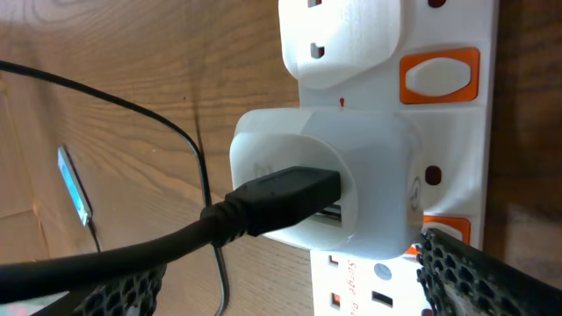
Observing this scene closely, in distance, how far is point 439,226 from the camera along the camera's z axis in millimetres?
98

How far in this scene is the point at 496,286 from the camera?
0.062 m

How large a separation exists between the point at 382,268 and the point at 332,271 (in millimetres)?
26

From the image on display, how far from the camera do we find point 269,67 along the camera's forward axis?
16.3 centimetres

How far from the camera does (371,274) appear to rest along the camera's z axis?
4.57 inches

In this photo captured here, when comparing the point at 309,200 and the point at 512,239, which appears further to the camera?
the point at 512,239

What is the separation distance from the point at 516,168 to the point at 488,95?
0.105 feet

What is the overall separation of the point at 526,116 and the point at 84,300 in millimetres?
137

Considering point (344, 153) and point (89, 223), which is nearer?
point (344, 153)

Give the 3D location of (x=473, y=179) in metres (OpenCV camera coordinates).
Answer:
(0.062, 0.007, 0.090)

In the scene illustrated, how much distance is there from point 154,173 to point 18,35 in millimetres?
568

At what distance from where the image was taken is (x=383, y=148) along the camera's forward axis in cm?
7.4

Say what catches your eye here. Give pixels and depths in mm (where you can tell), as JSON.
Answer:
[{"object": "white adapter", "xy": [352, 175], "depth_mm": 75}, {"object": "orange switch", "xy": [448, 230]}, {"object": "phone", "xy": [75, 183], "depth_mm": 502}, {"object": "white socket", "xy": [439, 114], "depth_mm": 90}]

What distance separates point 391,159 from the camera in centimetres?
7.3

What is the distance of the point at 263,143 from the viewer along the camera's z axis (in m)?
0.094

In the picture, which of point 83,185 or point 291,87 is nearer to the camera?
point 291,87

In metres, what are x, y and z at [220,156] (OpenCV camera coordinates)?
(-0.042, 0.000, 0.211)

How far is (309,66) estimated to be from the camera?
112 mm
